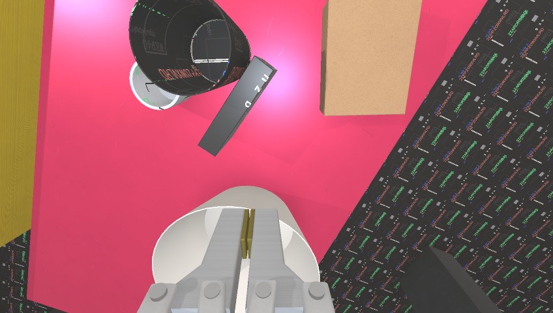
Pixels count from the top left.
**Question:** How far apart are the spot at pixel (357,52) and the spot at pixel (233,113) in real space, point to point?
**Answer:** ~17.6 centimeters

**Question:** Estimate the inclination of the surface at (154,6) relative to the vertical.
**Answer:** ~1 deg

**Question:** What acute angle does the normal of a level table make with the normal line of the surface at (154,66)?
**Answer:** ~89 deg

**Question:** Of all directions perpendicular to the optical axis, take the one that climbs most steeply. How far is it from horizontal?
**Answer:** ~20 deg

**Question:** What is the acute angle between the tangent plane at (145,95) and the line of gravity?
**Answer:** ~1 deg

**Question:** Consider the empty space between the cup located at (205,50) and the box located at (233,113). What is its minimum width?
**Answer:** ~0.8 centimeters

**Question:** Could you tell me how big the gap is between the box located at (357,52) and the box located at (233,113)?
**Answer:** ~6.7 centimeters

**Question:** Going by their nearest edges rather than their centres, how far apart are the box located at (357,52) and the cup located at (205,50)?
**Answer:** ~10.5 centimeters

